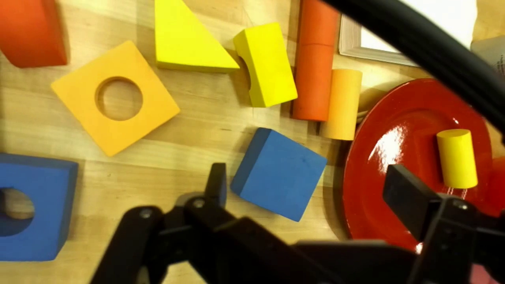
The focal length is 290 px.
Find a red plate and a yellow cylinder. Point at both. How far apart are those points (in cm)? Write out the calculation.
Red plate: at (367, 189), depth ~ 38.6 cm
Yellow cylinder: at (457, 159), depth ~ 40.2 cm
Difference in the image plane ~ 13.7 cm
Depth difference = 40.2 - 38.6 = 1.6 cm
Total distance = sqrt(difference in the image plane**2 + depth difference**2) = sqrt(13.7**2 + 1.6**2) = 13.8 cm
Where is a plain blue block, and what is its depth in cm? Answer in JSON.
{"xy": [282, 175], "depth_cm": 29.8}
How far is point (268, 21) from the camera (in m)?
0.321
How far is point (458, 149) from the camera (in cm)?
39.9
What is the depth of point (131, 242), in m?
0.090
